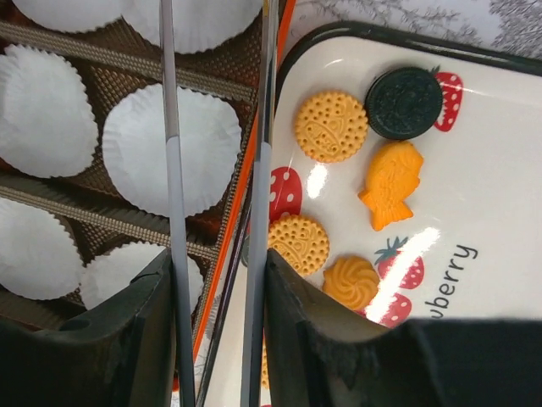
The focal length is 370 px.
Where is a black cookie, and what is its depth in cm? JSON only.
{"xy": [403, 101], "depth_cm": 23.7}
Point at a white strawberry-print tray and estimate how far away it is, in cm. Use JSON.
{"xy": [478, 259], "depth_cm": 26.4}
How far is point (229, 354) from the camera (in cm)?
31.3
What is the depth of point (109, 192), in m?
0.282
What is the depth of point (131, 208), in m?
0.271
